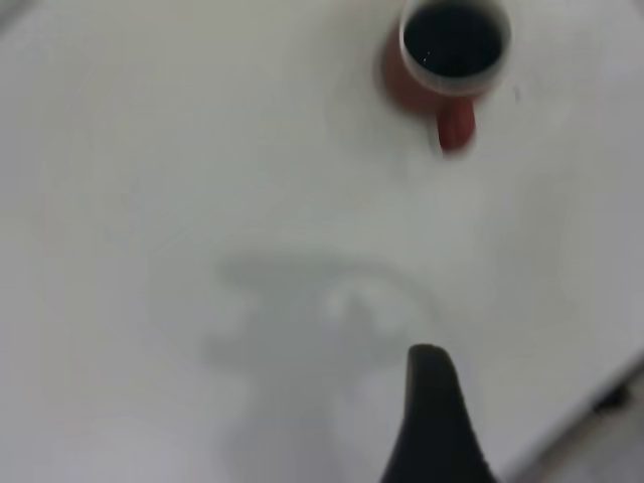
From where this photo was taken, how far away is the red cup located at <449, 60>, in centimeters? That's 46.8 cm.
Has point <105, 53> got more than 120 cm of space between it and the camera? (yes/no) no
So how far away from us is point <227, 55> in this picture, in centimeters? Its depth is about 52.7 cm.
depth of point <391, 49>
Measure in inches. Roughly 18.2 in from the viewpoint.
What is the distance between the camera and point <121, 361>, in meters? Close to 0.525 m.
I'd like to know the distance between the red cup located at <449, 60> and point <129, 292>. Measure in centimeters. About 32.1 cm, straight-line.
